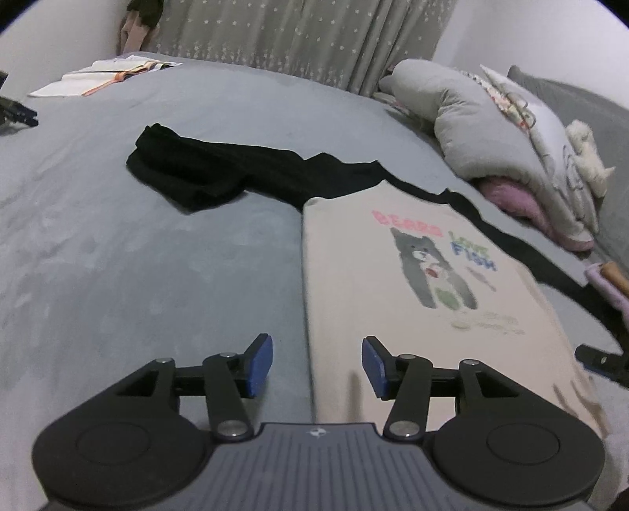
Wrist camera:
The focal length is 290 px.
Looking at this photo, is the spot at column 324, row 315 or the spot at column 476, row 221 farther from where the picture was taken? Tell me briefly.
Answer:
The farther one is the spot at column 476, row 221.
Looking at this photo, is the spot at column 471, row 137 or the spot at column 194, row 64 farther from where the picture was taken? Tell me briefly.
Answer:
The farther one is the spot at column 194, row 64.
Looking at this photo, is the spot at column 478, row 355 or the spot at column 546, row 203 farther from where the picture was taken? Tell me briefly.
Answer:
The farther one is the spot at column 546, row 203.
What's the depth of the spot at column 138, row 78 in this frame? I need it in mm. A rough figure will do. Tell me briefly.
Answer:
Estimated at 659 mm.
